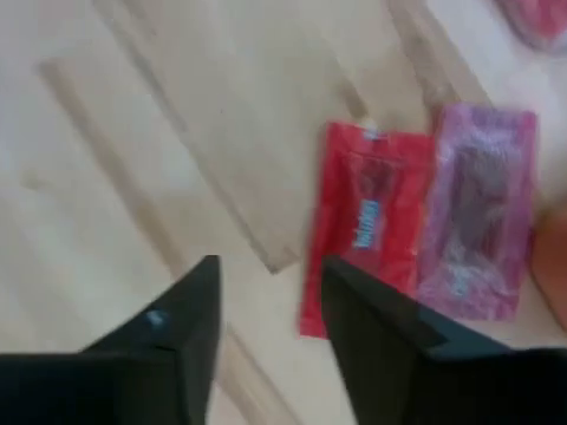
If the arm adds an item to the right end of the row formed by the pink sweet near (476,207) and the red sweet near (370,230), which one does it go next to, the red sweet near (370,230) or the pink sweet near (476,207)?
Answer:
the pink sweet
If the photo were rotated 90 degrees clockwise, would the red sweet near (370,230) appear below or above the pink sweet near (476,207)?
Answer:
above
